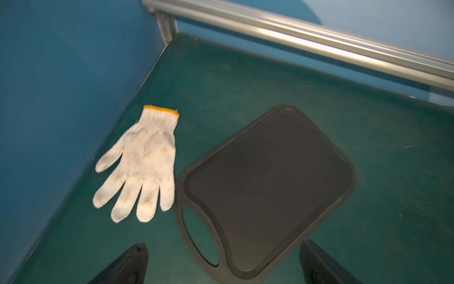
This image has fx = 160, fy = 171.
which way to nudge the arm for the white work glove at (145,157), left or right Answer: left
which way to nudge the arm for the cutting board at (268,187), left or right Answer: right
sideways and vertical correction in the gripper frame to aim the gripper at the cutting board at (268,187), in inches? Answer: Aligning the claw with the cutting board at (268,187) in gripper coordinates takes 3.0 inches to the right and 3.6 inches down.
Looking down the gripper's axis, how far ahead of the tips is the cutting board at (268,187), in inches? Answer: About 6.3 inches, forward only.
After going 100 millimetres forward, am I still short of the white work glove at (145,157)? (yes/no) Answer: Yes
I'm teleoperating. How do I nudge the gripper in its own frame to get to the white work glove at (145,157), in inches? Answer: The gripper should go 5.7 inches to the left, 2.1 inches down and 7.5 inches forward.
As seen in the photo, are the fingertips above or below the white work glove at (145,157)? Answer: The fingertips appear below the white work glove at (145,157) in the photo.
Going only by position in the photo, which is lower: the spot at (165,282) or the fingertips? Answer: The spot at (165,282) is lower in the photo.
